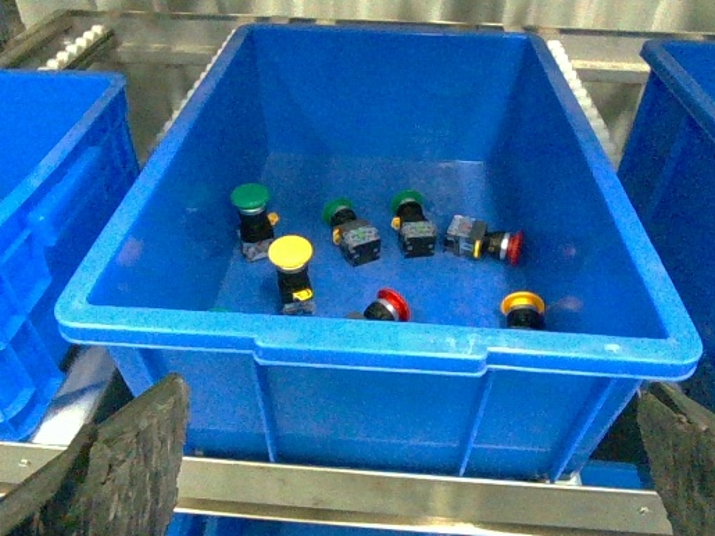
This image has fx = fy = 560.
Operator: Depth of the red button at pixel column 392, row 299 from the viewer?
Options: 19.9 inches | 9.6 inches | 85.3 inches | 41.2 inches
Robot: 19.9 inches
Operator: Has the spot at column 397, row 171 got more than 50 inches of space between it and the camera?
Options: No | Yes
Robot: No
Operator: If you measured straight from the yellow button at pixel column 289, row 253 to the red button at pixel column 392, row 299 with a ruler, what would you get?
Options: 2.2 inches | 4.1 inches
Robot: 4.1 inches
Operator: The yellow button at pixel column 289, row 253 vs the spot at column 35, row 272, which is nearer the lens?
Options: the yellow button at pixel column 289, row 253 | the spot at column 35, row 272
Robot: the spot at column 35, row 272
Operator: I want to know how far the spot at column 675, row 489 is from the camera.
Options: 2.2 inches | 9.3 inches | 3.5 inches | 5.7 inches
Robot: 3.5 inches
Operator: Determine whether the spot at column 332, row 222 is located at a distance greater than 39 inches from the camera.
Options: No | Yes
Robot: No
Operator: Camera-to-spot at column 249, row 240 range?
Options: 22.8 inches | 11.7 inches
Robot: 22.8 inches
Operator: How far back from the lens is the spot at column 507, row 379?
Options: 56.6 inches | 26.7 inches | 12.6 inches | 5.9 inches
Robot: 12.6 inches
